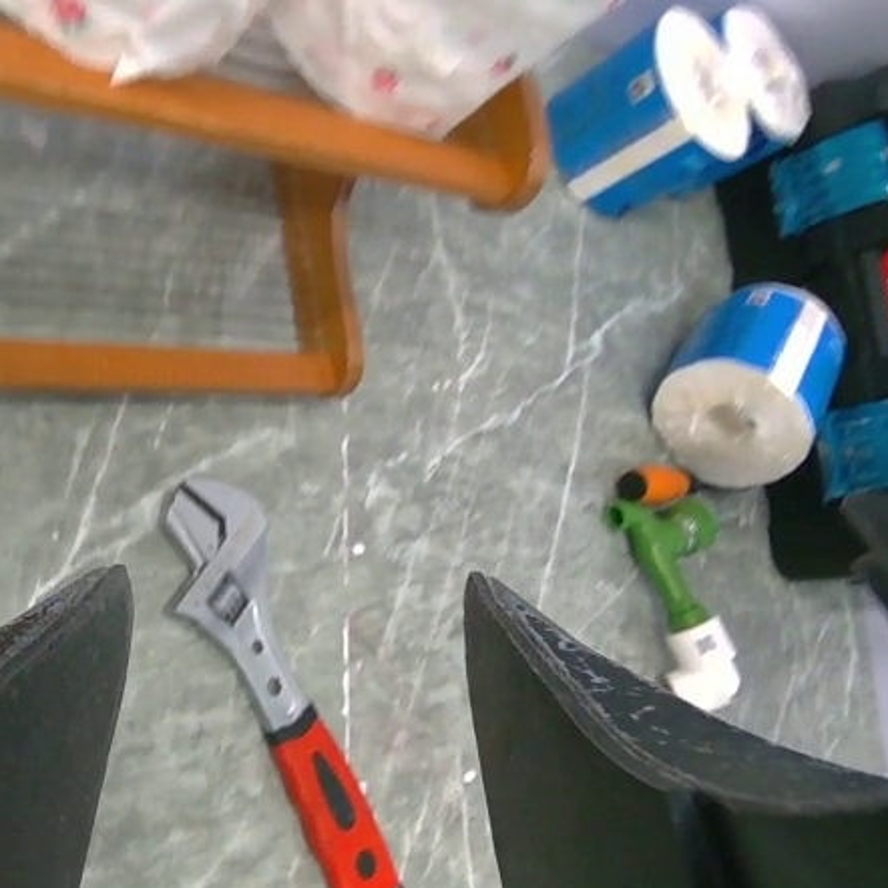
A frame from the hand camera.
Determine if the orange handle seen at (348, 844) is positioned left of the end effector. (Y/N) N
Please estimate how far the adjustable wrench lies ahead of the gripper tips along its pointing axis. Answer in m. Number only. 0.163
Along the line the hand is pointing, how far ahead of the fingertips does the orange handle seen at (348, 844) lie, in m? Number only. 0.048
